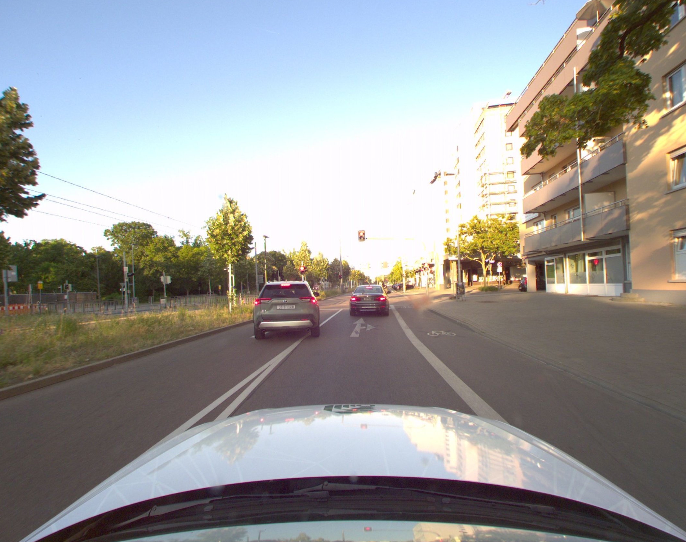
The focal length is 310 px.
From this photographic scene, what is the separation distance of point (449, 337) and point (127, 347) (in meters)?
7.99

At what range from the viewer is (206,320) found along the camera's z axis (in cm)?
1183

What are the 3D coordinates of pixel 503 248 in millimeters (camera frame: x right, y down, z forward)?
(19397, -2648, 38164)

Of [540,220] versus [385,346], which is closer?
[385,346]

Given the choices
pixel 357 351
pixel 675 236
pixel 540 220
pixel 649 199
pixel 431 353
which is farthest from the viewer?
pixel 540 220

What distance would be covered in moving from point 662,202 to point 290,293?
13941mm

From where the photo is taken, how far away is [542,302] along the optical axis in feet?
49.9

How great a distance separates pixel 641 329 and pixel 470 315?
16.9 ft

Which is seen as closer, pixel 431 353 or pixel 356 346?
pixel 431 353

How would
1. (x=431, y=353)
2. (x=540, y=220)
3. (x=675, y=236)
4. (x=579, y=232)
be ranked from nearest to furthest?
(x=431, y=353) → (x=675, y=236) → (x=579, y=232) → (x=540, y=220)

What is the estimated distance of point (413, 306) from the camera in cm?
1914

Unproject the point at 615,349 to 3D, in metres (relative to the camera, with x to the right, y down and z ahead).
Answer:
(5.09, 1.46, 5.77)

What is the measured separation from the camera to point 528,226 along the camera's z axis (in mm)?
25366

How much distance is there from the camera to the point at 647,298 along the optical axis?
40.7ft

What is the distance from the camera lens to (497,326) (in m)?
9.34

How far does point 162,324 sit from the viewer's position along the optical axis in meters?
10.6

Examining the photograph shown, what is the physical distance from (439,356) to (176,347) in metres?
6.35

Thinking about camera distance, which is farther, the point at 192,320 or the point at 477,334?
the point at 192,320

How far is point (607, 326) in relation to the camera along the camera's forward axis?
7.96 metres

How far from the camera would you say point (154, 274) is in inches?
2523

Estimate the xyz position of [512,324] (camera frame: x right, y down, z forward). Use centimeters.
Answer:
(512, 161, 939)

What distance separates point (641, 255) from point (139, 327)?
1855 cm

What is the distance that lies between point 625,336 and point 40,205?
42.8ft
